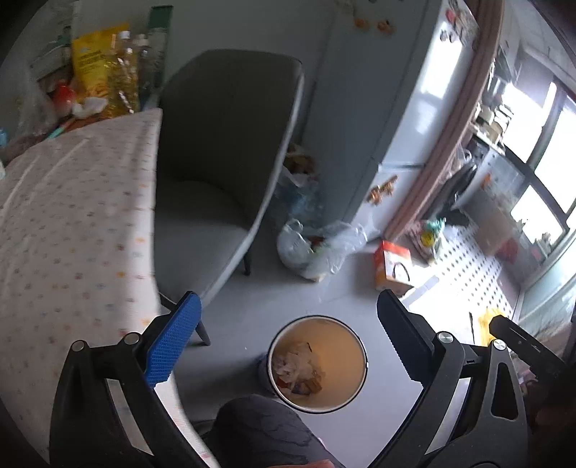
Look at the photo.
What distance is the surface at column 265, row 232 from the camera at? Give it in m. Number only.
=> 1.211
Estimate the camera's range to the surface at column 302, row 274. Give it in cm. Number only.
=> 103.9
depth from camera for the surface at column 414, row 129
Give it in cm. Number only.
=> 71.3
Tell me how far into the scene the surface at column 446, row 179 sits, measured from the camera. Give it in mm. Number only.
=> 1164
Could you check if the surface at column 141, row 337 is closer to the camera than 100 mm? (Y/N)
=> Y
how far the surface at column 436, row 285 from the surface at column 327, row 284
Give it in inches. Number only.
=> 32.3
